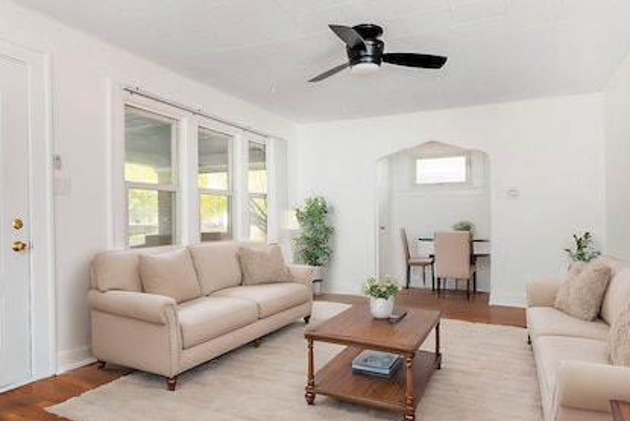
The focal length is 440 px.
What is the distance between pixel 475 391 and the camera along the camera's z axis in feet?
9.67

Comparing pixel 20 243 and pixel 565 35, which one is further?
pixel 565 35

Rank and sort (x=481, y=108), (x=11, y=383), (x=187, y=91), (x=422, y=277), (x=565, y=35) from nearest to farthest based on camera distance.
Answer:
1. (x=11, y=383)
2. (x=565, y=35)
3. (x=187, y=91)
4. (x=481, y=108)
5. (x=422, y=277)

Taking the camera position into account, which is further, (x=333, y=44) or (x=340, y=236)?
(x=340, y=236)

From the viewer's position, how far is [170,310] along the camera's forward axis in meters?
2.95

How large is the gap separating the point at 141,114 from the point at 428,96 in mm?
3371

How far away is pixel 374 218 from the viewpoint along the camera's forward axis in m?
6.74

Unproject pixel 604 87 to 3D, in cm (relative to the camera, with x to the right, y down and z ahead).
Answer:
(335, -142, 522)

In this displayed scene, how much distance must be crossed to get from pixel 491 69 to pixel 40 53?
159 inches

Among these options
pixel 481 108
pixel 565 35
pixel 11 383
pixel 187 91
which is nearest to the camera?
pixel 11 383

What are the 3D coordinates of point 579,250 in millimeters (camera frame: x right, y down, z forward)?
(3147, 477, 5327)

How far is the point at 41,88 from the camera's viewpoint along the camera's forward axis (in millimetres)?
3278

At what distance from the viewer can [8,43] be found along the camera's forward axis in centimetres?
305

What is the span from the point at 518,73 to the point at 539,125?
1325mm

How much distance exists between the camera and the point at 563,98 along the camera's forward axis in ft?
18.4

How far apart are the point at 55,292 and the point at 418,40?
3.55 meters

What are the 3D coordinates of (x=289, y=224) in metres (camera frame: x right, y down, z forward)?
(-0.39, 0.21, 6.42)

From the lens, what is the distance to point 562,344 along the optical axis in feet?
8.56

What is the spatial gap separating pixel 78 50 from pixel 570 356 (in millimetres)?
4094

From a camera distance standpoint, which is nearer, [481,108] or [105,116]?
[105,116]

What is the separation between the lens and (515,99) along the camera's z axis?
18.9 feet

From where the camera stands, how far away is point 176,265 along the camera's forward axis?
3.72 meters

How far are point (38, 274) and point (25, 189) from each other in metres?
0.63
